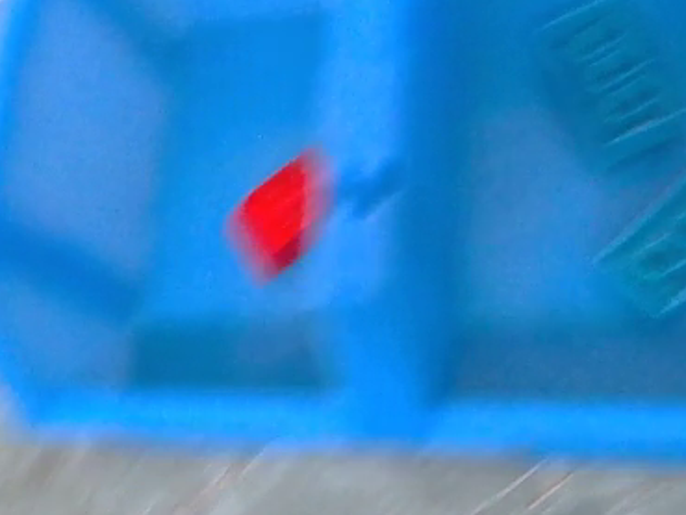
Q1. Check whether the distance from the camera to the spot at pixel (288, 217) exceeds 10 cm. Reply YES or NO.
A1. YES

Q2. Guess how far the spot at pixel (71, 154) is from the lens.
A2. approx. 30.7 cm

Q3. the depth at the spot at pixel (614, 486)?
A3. approx. 26.5 cm

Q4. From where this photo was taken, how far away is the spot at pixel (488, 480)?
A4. approx. 27.8 cm

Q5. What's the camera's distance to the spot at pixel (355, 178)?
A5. approx. 21.1 cm

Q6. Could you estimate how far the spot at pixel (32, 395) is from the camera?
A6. approx. 27.4 cm

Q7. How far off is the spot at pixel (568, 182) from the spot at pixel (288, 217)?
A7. approx. 12.0 cm

